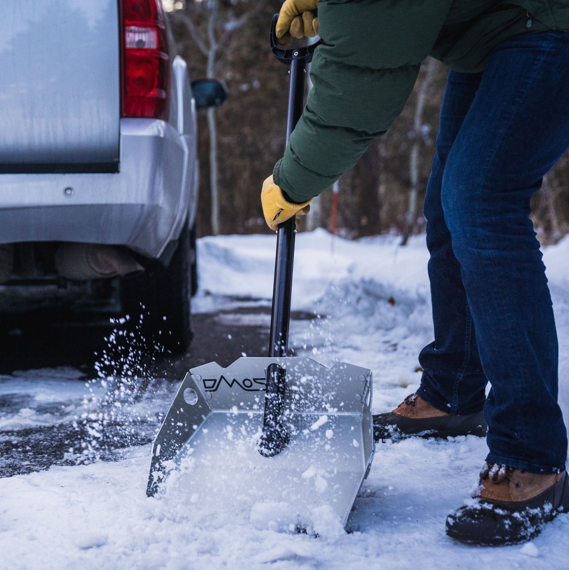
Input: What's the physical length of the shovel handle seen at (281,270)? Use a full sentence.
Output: The actual length of the shovel handle seen at (281,270) is close to 3.4 ft.
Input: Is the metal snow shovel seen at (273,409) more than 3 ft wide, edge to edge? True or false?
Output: false
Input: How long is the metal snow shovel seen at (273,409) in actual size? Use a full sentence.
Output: Measured along its longest side, the metal snow shovel seen at (273,409) is about 3.6 ft.
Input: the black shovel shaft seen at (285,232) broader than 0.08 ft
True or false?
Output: true
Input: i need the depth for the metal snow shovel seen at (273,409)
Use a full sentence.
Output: The range from the camera to the metal snow shovel seen at (273,409) is 6.5 ft.
